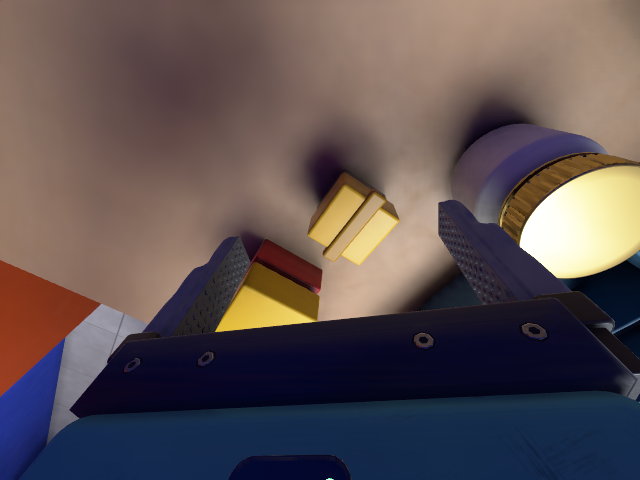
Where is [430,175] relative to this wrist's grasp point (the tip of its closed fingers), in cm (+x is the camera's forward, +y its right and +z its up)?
(2.7, 6.5, 4.0)

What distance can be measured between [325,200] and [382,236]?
1.61 inches

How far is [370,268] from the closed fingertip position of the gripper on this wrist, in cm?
8.1

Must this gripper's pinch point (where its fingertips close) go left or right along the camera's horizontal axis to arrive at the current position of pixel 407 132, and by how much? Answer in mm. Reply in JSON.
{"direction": "right", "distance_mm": 46}

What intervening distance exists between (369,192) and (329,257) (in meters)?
0.047

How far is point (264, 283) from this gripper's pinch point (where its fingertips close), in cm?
5.9

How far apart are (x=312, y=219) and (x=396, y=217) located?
0.052 metres

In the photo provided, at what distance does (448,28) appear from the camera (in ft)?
0.459

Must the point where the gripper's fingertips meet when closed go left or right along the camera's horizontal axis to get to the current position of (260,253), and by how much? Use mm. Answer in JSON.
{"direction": "left", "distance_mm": 52}

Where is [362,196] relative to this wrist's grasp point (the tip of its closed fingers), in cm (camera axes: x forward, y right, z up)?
(-0.6, 1.4, 2.1)

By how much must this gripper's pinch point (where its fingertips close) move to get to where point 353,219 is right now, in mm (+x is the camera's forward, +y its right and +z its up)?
(-1, 10, 9)

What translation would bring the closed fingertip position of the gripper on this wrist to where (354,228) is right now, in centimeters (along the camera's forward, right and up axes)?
(0.2, 1.1, 0.4)

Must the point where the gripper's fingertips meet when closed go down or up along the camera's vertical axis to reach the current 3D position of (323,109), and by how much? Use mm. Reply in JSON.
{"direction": "up", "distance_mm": 77}

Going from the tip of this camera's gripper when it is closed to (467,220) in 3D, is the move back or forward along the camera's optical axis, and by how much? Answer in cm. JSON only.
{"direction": "back", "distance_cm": 3.7}

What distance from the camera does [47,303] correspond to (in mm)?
562

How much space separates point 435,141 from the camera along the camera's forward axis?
0.168 m

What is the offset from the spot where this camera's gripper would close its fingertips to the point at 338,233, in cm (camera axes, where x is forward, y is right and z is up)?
(0.6, 0.2, 0.1)

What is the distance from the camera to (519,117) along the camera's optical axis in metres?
0.158

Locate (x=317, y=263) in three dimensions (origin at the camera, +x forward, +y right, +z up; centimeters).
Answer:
(22.3, -0.2, -2.0)

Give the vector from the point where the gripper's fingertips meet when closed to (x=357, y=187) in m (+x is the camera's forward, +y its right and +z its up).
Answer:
(-0.001, 0.012, 0.027)
